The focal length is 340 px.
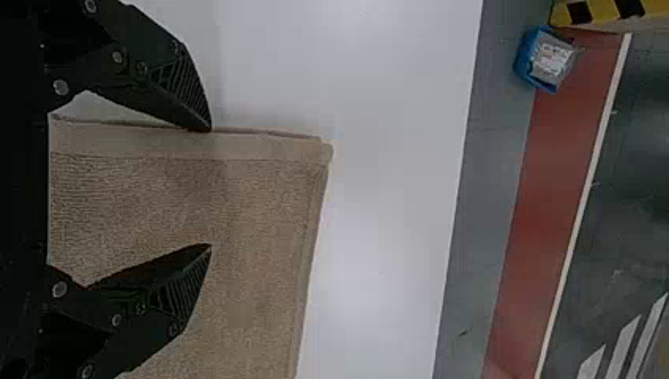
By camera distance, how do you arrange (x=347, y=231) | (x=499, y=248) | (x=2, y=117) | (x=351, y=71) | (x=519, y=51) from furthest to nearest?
(x=499, y=248), (x=519, y=51), (x=347, y=231), (x=351, y=71), (x=2, y=117)

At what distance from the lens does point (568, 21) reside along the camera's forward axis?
1628 mm

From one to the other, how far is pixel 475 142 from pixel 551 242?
126.5 cm

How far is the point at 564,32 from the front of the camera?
1.787 m

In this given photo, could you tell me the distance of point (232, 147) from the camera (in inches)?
8.22

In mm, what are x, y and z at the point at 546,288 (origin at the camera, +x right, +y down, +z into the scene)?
(1598, 755, 2553)

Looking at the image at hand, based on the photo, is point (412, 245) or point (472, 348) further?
point (472, 348)

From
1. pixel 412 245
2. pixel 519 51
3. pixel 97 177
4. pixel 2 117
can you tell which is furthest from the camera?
pixel 519 51

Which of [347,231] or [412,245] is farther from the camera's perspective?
[412,245]

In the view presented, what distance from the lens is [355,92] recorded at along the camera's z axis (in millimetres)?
254

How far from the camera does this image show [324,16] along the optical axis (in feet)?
0.740

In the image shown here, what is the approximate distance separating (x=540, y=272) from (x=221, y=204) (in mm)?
2754

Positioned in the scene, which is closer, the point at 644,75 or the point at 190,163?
the point at 190,163

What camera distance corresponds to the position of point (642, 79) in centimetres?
243.1

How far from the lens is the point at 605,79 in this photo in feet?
7.064

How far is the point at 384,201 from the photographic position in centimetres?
30.1

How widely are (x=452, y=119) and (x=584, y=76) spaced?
2.260 m

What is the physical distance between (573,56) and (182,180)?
1949mm

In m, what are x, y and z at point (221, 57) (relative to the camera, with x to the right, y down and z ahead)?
(-0.067, -0.077, 0.201)

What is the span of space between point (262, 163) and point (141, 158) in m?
0.070

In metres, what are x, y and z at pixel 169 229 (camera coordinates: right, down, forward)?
(-0.098, 0.025, 0.203)

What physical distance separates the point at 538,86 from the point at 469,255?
0.938 metres

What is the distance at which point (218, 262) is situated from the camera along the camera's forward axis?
22.5 centimetres
